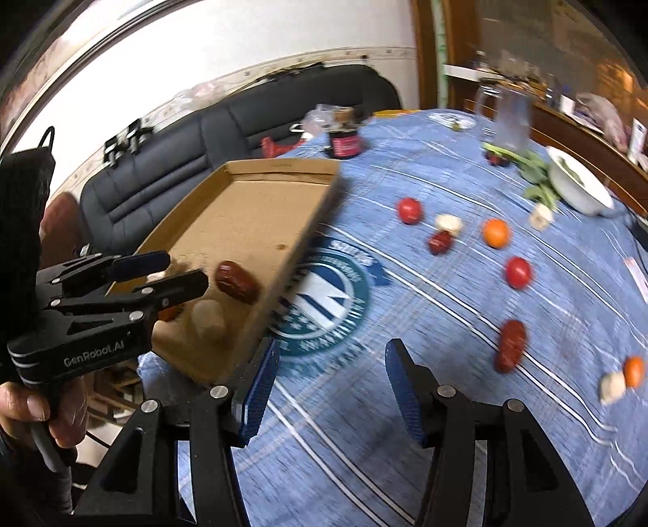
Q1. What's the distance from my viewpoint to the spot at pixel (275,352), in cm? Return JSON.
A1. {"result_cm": 11.2}

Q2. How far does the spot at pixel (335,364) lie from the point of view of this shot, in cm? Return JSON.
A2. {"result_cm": 18.1}

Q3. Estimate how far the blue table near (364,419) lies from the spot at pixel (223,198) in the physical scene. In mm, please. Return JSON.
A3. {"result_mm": 352}

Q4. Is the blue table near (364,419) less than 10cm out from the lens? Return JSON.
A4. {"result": false}

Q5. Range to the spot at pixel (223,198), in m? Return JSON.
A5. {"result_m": 0.348}

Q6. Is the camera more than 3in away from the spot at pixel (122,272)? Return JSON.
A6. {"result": true}

